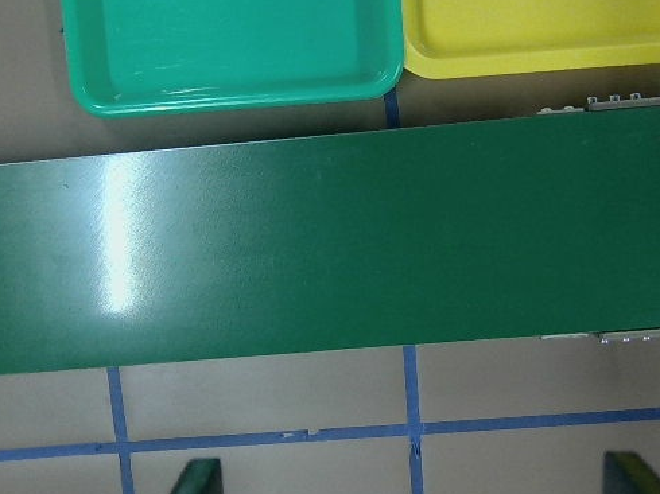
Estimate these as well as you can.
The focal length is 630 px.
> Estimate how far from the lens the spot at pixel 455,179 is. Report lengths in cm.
About 41.9 cm
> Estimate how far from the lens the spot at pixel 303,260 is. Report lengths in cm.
About 43.5 cm
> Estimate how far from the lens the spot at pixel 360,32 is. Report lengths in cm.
About 47.2 cm
